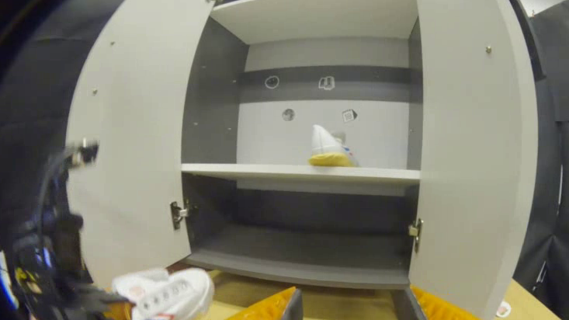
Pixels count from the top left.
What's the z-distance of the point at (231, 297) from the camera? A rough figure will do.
around 19 inches

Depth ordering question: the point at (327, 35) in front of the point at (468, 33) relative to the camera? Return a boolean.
false

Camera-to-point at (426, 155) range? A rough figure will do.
around 13 inches

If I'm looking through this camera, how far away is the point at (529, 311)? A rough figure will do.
around 10 inches

